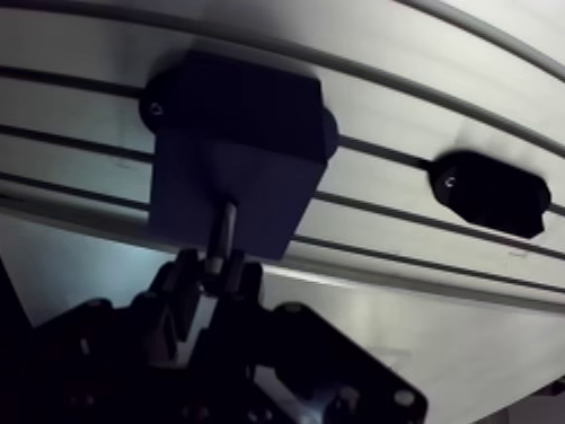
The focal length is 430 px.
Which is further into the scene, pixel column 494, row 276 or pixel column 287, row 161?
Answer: Pixel column 494, row 276
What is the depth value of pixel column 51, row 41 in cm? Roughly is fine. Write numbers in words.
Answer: Twenty-one centimetres
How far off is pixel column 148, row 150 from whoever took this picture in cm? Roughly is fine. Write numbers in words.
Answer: Twenty-seven centimetres
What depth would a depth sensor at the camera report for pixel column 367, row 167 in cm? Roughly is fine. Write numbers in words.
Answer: Twenty-eight centimetres
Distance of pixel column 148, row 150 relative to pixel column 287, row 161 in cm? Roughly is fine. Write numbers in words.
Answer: Thirteen centimetres
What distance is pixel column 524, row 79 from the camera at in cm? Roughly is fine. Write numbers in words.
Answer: Twenty-two centimetres
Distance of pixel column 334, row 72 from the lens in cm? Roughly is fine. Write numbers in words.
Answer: Twenty-three centimetres
